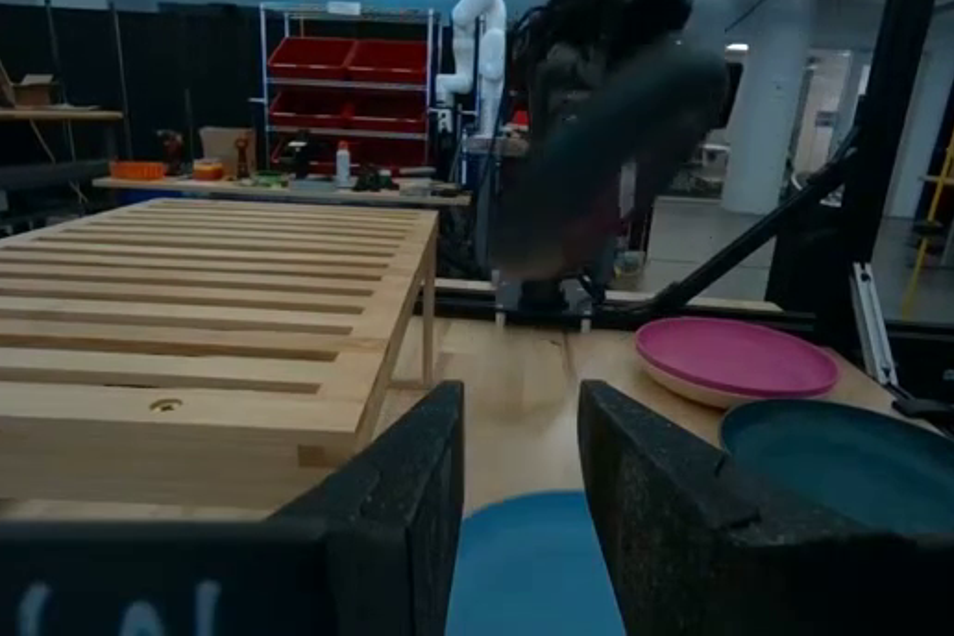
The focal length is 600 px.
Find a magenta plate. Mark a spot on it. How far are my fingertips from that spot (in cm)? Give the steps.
Where the fingertips would meet: at (533, 413), depth ~ 11.0 cm
Magenta plate: at (736, 357), depth ~ 63.8 cm
Forward = object depth - fingertip depth = 63.8 - 11.0 = 52.8 cm
Right of the fingertips ~ 26.7 cm
Down from the fingertips ~ 3.3 cm
Straight-line distance = sqrt(forward**2 + right**2 + down**2) = sqrt(52.8**2 + 26.7**2 + 3.3**2) = 59.3 cm
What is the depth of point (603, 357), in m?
0.668
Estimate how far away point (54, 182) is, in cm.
308.4
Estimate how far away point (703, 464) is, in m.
0.073
